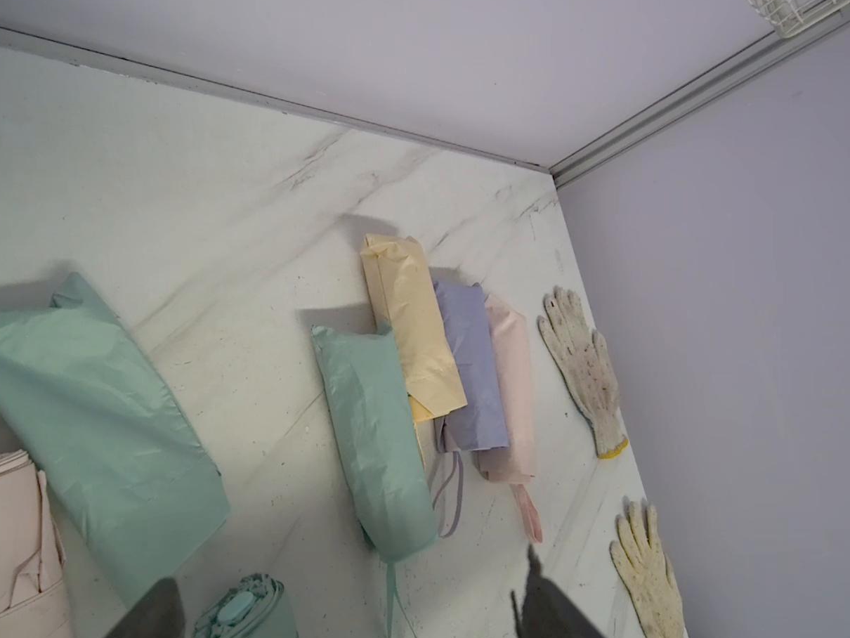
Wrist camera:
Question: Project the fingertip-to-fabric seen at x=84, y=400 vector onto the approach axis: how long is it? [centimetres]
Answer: 17.6cm

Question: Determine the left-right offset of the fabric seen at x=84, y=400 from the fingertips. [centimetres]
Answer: left: 16.7cm

